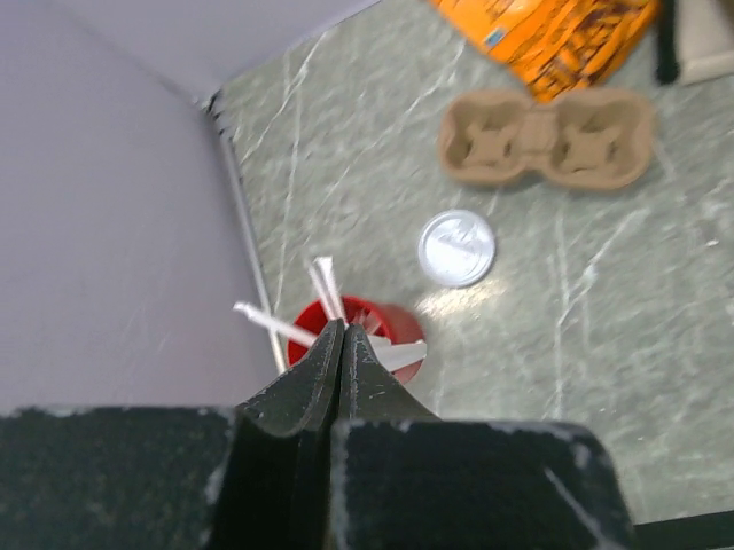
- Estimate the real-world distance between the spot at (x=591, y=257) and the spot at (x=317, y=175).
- About 36.1 cm.
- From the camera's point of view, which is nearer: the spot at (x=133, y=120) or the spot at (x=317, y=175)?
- The spot at (x=133, y=120).
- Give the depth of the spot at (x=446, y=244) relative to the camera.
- About 55.0 cm.
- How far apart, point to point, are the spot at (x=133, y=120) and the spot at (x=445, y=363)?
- About 47.3 cm.
